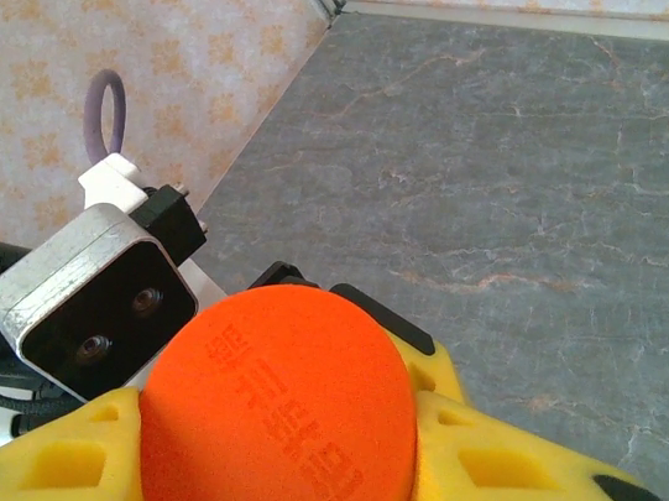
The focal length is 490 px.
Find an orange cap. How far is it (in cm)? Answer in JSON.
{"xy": [277, 402], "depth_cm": 8.0}
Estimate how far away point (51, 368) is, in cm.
11.8
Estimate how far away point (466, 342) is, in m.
0.432
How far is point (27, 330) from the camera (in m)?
0.109
